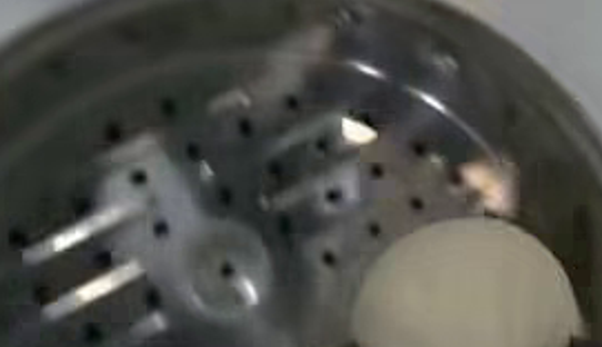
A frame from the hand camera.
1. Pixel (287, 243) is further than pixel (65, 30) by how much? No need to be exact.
By about 6cm.
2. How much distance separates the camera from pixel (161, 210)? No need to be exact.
Looks like 32cm.
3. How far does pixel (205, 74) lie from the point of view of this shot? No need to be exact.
34cm from the camera.
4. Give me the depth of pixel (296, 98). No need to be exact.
About 34cm from the camera.
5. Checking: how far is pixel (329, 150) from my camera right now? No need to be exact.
That's 34cm.
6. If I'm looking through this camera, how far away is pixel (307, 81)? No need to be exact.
It's roughly 34cm from the lens.
